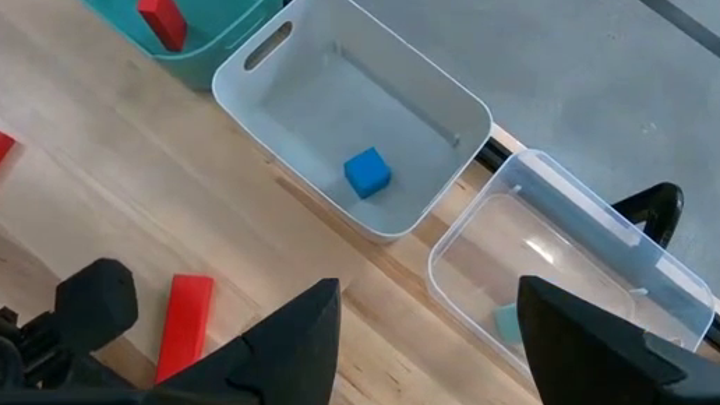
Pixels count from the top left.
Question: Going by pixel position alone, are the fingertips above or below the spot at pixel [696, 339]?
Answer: In the picture, the fingertips are above the spot at pixel [696, 339].

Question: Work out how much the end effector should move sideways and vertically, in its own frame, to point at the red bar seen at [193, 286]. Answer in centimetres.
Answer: Move 17.7cm left and 12.9cm down.

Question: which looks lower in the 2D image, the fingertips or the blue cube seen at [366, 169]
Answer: In the 2D image, the fingertips appear lower than the blue cube seen at [366, 169].

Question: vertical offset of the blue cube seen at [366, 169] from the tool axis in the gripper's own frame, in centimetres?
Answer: It's 4.3cm down in the gripper's frame.

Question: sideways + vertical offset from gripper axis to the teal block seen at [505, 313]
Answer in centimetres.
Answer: Go 9.1cm right and 16.8cm down.

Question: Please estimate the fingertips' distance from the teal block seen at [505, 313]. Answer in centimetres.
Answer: Around 32.0cm, I'd say.

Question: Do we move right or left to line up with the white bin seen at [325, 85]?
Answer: Hmm, left.

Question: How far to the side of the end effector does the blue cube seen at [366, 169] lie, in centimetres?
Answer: For the blue cube seen at [366, 169]: 3.4cm left.

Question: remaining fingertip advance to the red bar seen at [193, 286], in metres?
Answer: I'd say 0.235m.

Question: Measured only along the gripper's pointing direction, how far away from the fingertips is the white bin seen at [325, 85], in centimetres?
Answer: Still 37.1cm.

